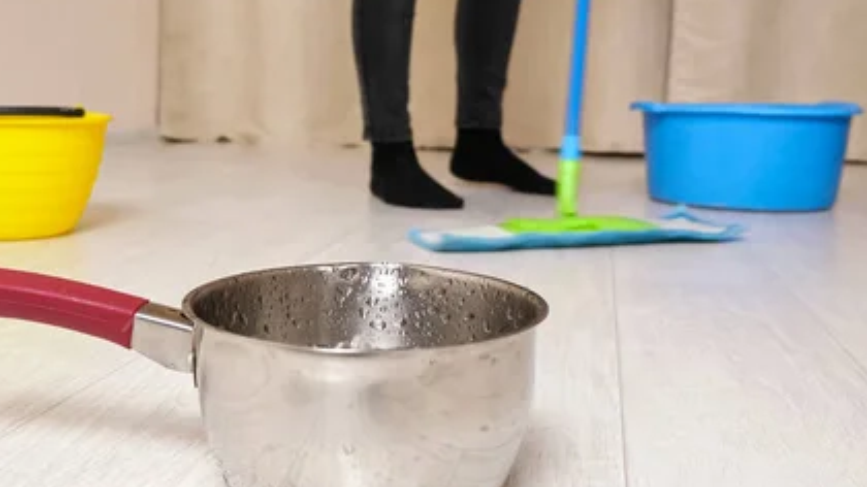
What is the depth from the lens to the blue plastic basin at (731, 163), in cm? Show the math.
Edge pixels: (631, 107), (861, 108)
Physical span across the line of sight ≈ 35.7 cm
Span in the image = √((861 − 631)² + (108 − 107)²) = 230 px
Focal length ≈ 1030 px
Depth = focal length × physical span / span in the image = 1030 × 35.7 / 230 = 159.9 cm
